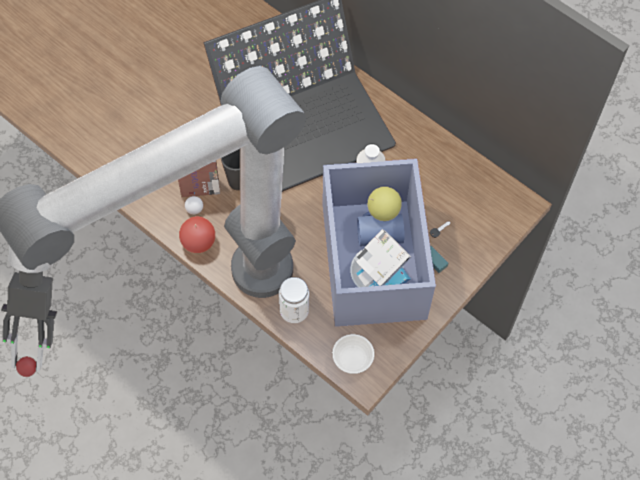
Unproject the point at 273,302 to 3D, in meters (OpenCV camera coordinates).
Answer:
(-0.100, 0.135, 2.496)

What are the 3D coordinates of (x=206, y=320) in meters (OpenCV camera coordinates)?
(-0.335, 0.238, 3.414)

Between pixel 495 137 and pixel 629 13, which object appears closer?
pixel 495 137

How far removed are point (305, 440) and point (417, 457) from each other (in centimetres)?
31.7

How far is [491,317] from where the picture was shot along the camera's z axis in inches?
131.80

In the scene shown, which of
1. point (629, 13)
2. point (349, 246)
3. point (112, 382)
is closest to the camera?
point (349, 246)

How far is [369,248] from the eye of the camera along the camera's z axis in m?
2.414

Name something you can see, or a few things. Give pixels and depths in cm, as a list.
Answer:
- mug (375, 226): 250.8 cm
- jar (294, 300): 237.7 cm

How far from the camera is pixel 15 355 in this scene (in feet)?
7.131

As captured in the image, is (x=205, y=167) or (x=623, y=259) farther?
(x=623, y=259)

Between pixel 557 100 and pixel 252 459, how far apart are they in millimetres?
1403

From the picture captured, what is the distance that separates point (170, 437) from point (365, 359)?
101.4 centimetres

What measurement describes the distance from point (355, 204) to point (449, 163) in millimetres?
246

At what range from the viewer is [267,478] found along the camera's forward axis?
319.9 cm

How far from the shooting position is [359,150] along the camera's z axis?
8.727 ft

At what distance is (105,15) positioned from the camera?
9.326 ft

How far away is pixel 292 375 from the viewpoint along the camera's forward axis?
10.953 ft

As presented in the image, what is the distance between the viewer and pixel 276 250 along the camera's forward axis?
2.347m
